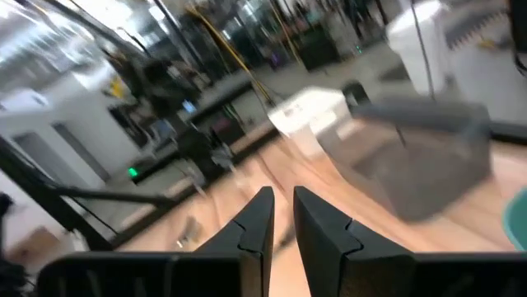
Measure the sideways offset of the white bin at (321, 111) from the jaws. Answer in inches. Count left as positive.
-4.3
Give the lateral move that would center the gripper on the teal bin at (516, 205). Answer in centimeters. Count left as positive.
-20.4
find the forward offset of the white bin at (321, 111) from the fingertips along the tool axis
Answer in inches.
16.9
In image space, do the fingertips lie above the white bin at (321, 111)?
no
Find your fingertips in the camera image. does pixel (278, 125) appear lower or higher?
higher
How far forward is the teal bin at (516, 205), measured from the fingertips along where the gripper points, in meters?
0.097
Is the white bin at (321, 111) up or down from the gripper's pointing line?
down
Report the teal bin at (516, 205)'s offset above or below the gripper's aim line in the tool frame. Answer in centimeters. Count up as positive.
-6.6
